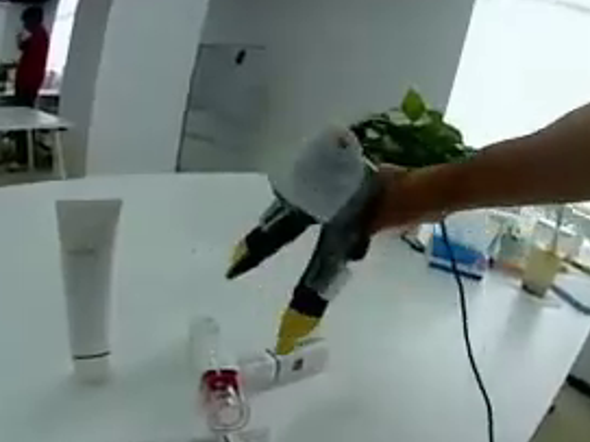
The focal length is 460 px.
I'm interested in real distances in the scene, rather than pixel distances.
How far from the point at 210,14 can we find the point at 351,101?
1.756 m

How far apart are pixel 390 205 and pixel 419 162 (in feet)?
2.586

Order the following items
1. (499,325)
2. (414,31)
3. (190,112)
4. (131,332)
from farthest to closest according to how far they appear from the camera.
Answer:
(190,112), (414,31), (499,325), (131,332)

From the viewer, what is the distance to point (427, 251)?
103.1cm

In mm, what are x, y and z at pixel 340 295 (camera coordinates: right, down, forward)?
(74, 120, 740)

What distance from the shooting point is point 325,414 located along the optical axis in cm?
43.8

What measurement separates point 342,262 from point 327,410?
0.163 m

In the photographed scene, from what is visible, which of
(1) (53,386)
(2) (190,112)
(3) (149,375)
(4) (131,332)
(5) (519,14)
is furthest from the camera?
(2) (190,112)

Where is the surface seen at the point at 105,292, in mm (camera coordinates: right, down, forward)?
(-179, 62, 405)

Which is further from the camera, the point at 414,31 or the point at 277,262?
the point at 414,31

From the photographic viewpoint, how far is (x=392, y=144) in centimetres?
116.1

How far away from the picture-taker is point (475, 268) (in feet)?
3.186

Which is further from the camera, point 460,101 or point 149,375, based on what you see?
point 460,101

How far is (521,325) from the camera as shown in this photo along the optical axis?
77.5 cm

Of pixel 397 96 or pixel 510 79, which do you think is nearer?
pixel 510 79

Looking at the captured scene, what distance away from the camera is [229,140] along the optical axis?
12.072ft

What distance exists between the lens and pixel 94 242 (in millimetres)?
388

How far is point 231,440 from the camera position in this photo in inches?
13.54

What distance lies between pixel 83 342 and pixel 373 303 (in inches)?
18.58

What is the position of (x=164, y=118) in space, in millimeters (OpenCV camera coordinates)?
(-866, -708, 2963)

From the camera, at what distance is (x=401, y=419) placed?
45.1cm

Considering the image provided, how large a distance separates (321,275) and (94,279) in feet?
0.681

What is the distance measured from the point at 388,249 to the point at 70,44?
277.6 cm
